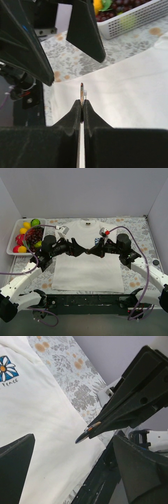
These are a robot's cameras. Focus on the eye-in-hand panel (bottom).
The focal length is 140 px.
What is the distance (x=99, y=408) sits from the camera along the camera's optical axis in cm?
62.2

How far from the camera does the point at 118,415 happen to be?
7.02 inches

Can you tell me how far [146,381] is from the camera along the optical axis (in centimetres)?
17.4

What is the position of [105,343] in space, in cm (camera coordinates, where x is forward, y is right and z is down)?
(66.1, 10.1, -36.3)

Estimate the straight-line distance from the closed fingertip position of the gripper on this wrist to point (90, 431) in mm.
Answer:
38

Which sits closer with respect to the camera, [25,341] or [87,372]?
[25,341]

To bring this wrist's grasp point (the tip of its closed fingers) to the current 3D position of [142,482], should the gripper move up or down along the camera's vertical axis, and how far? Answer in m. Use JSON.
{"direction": "down", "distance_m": 0.021}

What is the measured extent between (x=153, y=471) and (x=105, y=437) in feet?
1.663

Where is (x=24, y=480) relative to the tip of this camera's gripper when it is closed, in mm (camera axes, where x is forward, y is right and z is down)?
(-29, -42, 35)

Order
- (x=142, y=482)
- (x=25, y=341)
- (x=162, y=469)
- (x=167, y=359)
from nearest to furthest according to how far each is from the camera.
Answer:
(x=162, y=469) → (x=142, y=482) → (x=167, y=359) → (x=25, y=341)

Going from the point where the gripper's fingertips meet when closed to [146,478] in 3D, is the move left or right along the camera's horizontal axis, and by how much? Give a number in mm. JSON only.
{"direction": "right", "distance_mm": 49}

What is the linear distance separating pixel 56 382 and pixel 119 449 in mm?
419

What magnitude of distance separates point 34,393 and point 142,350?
1.129 ft

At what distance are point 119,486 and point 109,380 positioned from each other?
1.694 feet

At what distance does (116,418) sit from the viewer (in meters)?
0.181

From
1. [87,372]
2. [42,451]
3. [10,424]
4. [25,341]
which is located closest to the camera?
[10,424]

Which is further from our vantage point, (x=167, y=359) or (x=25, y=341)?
(x=25, y=341)

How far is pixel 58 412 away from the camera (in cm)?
46.5

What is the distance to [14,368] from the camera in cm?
41.4

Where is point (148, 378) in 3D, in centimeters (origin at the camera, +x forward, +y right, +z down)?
(17.2, 7.8, -5.1)

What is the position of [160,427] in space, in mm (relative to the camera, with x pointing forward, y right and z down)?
(774, 417, 41)

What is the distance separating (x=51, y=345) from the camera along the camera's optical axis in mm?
565

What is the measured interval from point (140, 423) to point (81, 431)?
0.990 ft

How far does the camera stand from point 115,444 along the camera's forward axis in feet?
0.476

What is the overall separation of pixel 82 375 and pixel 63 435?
315 millimetres

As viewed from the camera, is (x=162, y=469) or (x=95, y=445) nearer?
(x=162, y=469)

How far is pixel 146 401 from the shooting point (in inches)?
6.83
